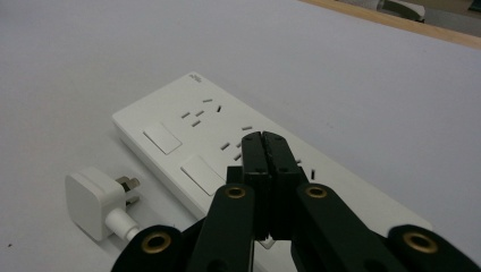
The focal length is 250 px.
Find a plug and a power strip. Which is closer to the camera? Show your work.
Plug: at (98, 203), depth ≈ 13.3 cm
Power strip: at (183, 127), depth ≈ 18.3 cm
Compare the depths: 13.3 < 18.3
Closer to the camera: plug
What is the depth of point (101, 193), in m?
0.135
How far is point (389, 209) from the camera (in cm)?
14.5
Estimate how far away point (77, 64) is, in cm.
27.2
